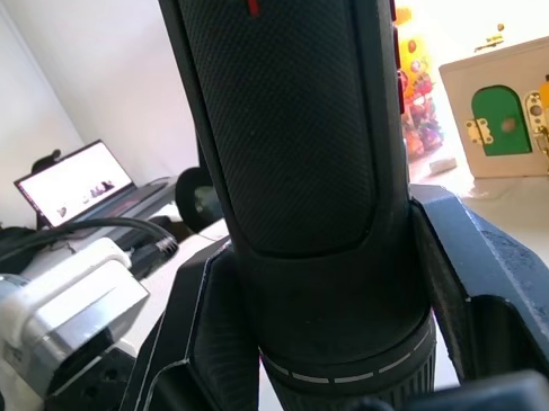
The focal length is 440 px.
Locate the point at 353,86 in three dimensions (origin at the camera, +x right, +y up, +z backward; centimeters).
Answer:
(1.1, 1.7, -6.2)

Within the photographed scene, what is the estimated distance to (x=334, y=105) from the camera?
6.2 centimetres

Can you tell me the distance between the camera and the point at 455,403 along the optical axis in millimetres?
46

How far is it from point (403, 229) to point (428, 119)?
18.81 inches

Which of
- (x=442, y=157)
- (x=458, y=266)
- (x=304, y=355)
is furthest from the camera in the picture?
(x=442, y=157)

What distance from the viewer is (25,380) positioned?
14.3cm

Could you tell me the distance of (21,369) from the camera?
0.142m

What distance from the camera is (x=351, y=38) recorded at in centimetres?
6.0

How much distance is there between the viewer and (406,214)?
0.074 m

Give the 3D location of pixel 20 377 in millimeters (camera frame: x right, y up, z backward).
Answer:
(-83, -57, -144)

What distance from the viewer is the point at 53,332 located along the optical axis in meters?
0.134

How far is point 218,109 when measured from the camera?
66 mm

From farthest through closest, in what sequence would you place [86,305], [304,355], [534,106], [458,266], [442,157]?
[442,157], [534,106], [86,305], [304,355], [458,266]

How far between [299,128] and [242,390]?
45 mm

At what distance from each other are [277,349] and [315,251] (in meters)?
0.024

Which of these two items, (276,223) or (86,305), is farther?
(86,305)

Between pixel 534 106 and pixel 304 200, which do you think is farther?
pixel 534 106

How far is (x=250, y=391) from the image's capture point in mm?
79

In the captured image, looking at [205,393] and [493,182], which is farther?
[493,182]

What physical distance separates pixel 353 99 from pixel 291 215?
0.020m

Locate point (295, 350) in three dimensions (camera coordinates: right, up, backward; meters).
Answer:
(0.004, -0.027, -0.081)

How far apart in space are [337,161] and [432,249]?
2.0cm

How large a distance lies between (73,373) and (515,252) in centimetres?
14.3
